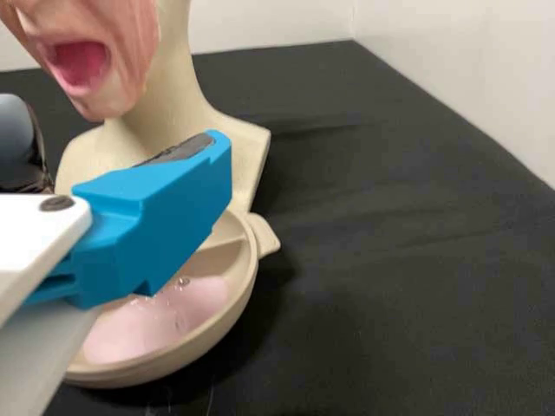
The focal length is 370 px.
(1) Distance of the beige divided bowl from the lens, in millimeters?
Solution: 292 mm.
